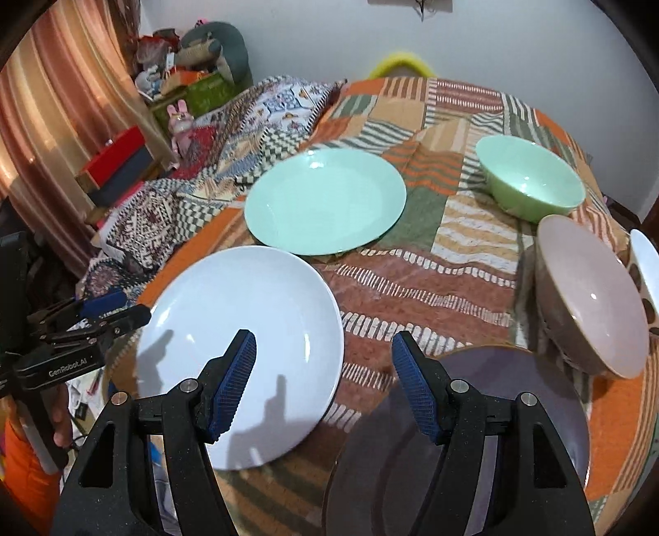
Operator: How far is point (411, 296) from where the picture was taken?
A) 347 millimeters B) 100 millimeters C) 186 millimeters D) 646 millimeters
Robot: C
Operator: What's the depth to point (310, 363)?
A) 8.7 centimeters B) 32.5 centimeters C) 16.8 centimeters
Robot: C
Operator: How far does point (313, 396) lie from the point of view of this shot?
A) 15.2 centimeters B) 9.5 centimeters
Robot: A
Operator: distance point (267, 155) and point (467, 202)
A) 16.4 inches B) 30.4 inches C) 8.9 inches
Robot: A
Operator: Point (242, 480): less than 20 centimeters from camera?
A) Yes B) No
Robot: A
